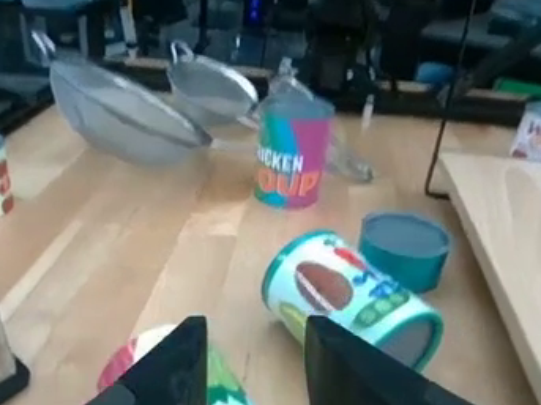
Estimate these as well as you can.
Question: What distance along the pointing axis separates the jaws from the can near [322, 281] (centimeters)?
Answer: 16.2

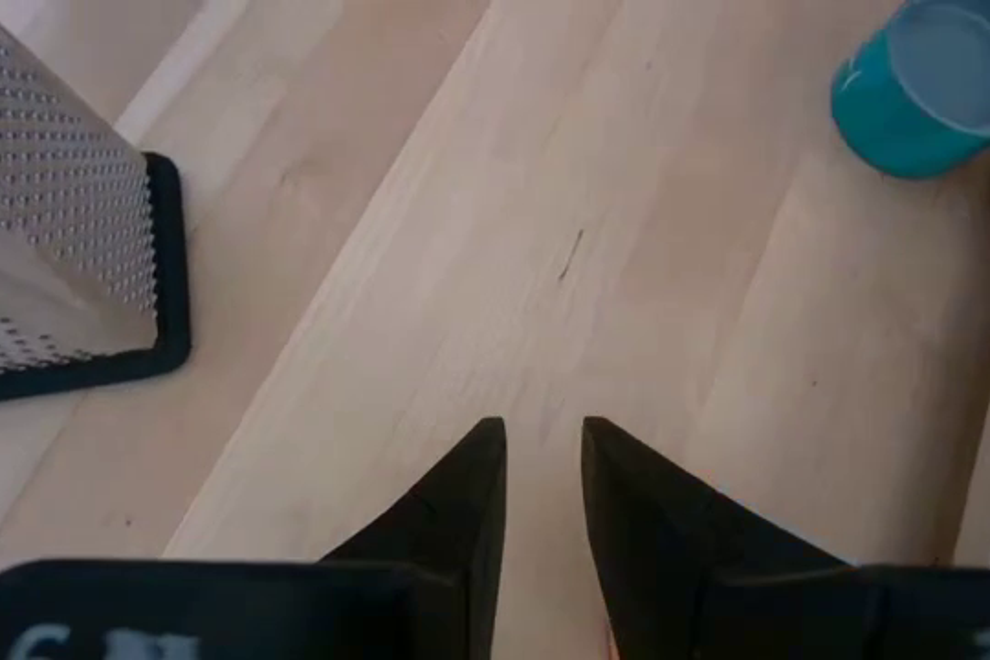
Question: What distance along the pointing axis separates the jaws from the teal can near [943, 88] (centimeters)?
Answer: 14.0

